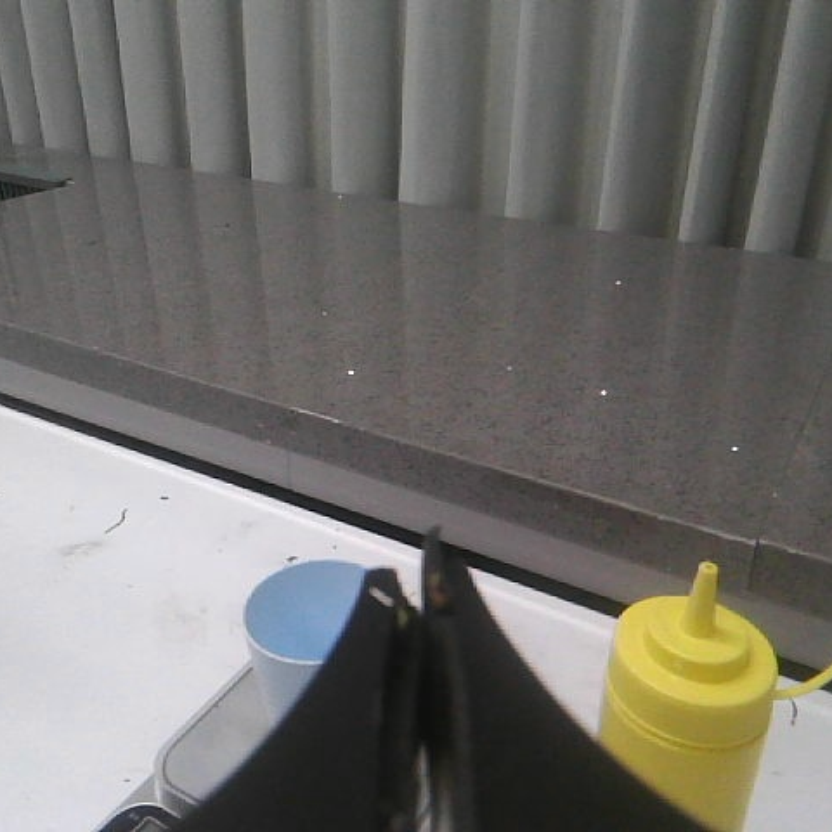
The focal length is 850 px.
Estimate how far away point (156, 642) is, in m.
0.576
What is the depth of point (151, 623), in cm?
59.2
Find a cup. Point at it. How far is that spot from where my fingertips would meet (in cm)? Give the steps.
Where the fingertips would meet: at (423, 630), depth ≈ 11.7 cm
Cup: at (297, 611), depth ≈ 44.3 cm
Ahead = object depth − fingertip depth = 44.3 − 11.7 = 32.6 cm
Right of the fingertips ≈ -5.7 cm
Down from the fingertips ≈ 7.9 cm
Straight-line distance = √(ahead² + right² + down²) = √(32.6² + (-5.7)² + 7.9²) = 34.0 cm
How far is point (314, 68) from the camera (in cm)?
135.8
